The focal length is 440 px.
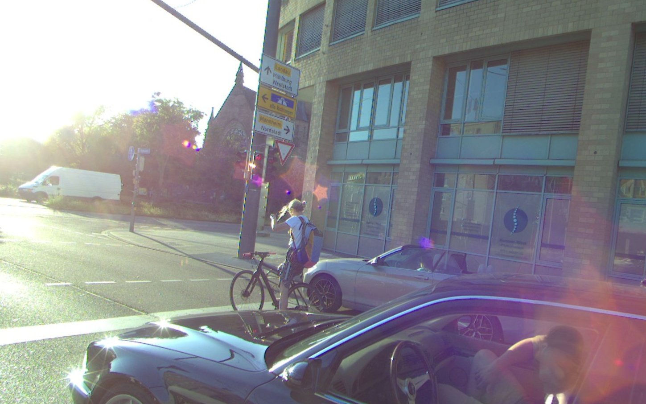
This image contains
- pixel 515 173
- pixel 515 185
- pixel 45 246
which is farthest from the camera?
pixel 515 185

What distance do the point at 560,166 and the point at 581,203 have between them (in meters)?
1.40

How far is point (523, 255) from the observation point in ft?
40.3

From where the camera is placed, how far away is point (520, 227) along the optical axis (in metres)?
12.4

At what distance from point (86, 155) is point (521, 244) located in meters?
77.0

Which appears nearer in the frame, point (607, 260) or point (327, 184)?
point (607, 260)

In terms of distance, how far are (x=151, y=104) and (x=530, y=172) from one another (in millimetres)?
46447

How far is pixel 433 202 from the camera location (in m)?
14.6

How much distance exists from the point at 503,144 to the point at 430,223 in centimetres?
334

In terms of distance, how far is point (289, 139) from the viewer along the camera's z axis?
46.7 feet

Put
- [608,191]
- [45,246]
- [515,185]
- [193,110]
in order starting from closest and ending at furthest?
[608,191]
[45,246]
[515,185]
[193,110]

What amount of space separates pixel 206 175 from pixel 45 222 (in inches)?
1460

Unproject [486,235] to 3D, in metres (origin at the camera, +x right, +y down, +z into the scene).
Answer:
(5.00, 0.99, 13.11)

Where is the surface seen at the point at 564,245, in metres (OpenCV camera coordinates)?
(6.58, 1.13, 11.56)

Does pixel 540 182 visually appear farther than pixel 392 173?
No

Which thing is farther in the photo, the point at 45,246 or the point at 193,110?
the point at 193,110

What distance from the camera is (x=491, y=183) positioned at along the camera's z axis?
15.5 meters

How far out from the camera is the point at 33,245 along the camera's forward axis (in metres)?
11.5

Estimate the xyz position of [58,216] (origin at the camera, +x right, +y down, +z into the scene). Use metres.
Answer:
(-12.83, 0.71, 22.33)

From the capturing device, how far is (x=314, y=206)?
18.5 meters

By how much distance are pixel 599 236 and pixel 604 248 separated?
31 cm

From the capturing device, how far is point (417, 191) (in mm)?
14216

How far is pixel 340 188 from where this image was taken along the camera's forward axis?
18230 mm
